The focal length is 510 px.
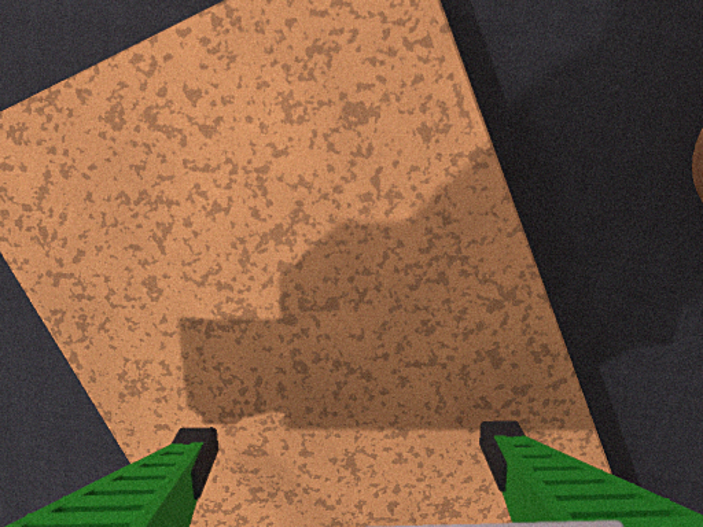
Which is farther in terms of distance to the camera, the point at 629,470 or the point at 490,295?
the point at 629,470

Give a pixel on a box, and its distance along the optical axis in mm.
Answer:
[293, 262], 133 mm

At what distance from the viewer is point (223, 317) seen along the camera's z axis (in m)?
0.14

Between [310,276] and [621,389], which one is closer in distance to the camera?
[310,276]

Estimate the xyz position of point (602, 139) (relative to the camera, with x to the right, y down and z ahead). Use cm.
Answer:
(7.3, -3.6, 15.0)

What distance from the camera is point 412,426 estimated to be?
0.14m

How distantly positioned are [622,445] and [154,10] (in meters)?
0.20

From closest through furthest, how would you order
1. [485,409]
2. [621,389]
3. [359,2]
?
[359,2] < [485,409] < [621,389]

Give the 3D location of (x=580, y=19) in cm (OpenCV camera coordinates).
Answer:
(6.3, -6.7, 14.2)

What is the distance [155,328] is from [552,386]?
0.356 ft

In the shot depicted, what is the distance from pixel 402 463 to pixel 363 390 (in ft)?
0.08

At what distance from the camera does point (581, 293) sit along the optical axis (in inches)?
6.36

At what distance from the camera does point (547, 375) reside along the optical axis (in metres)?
0.14

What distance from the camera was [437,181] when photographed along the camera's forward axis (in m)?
0.13

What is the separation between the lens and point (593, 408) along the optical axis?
0.17 metres

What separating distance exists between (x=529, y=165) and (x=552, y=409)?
7.0 cm

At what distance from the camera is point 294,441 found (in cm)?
14.6

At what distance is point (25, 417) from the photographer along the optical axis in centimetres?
17.5
